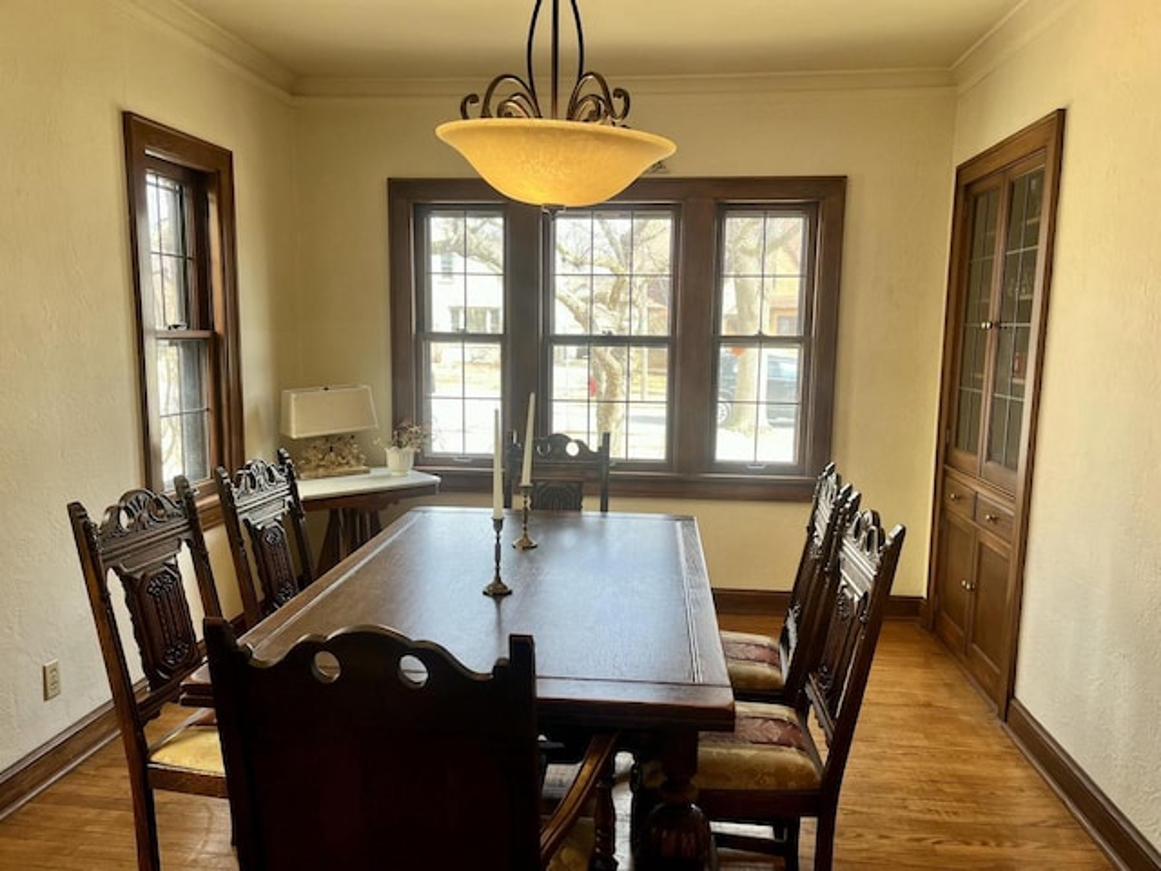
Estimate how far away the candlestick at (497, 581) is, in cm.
212.9
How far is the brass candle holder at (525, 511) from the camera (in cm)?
257.1
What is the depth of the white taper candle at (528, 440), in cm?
234.8
